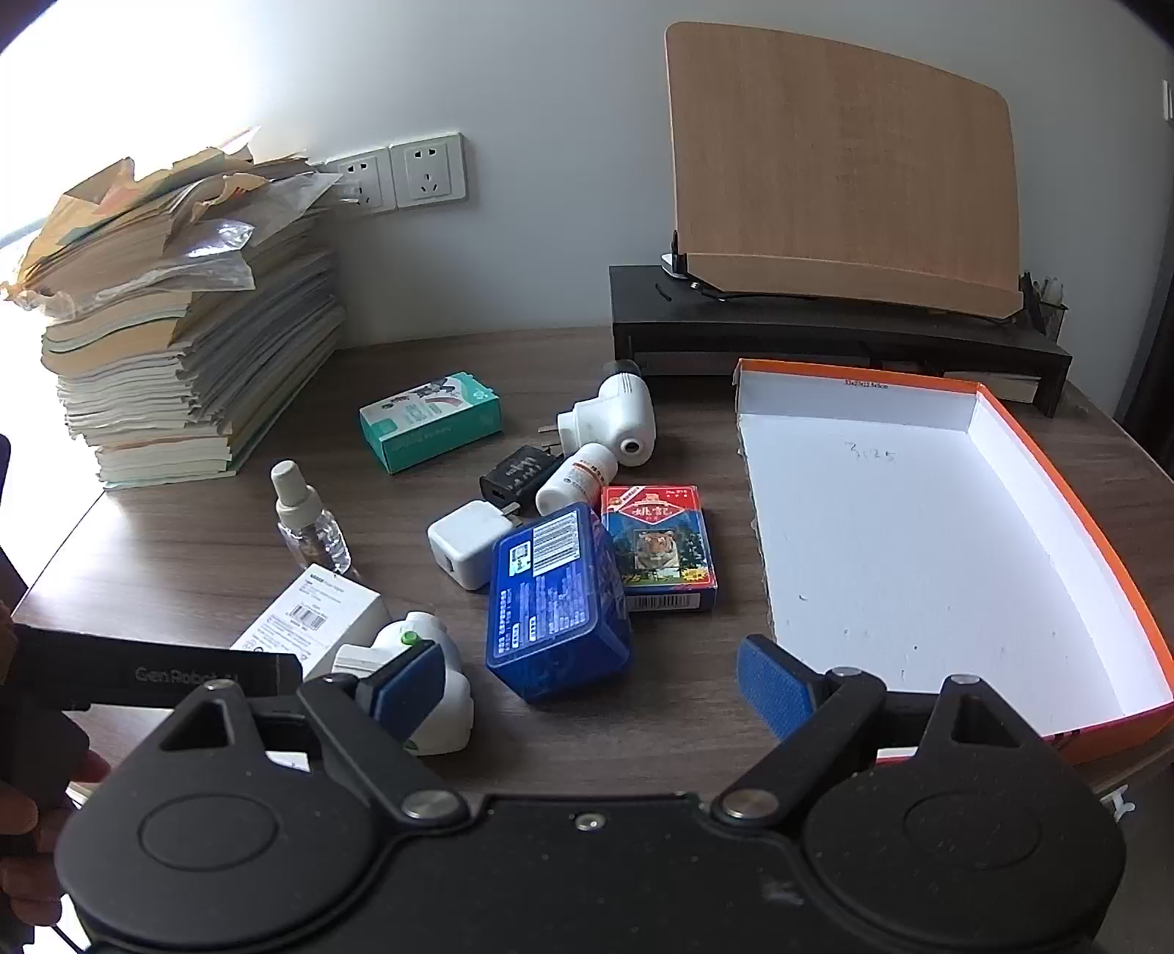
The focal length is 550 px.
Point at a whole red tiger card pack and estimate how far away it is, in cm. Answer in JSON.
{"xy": [657, 547], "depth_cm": 29.8}
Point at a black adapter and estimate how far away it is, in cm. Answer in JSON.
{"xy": [518, 474], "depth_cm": 35.5}
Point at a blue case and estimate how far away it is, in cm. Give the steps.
Location: (553, 601)
Edges: (487, 621), (622, 586)
Apparent size = sqrt((622 - 487)^2 + (621 - 586)^2) = 139 px
True size ≈ 6.5 cm
Distance from the camera = focal length * true size / apparent size = 550 * 6.5 / 139 = 25.7 cm
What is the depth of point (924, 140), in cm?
37.3
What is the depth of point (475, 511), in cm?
31.5
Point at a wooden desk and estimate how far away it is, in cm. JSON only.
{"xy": [183, 559], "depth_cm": 33.4}
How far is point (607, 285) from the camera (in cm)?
59.7
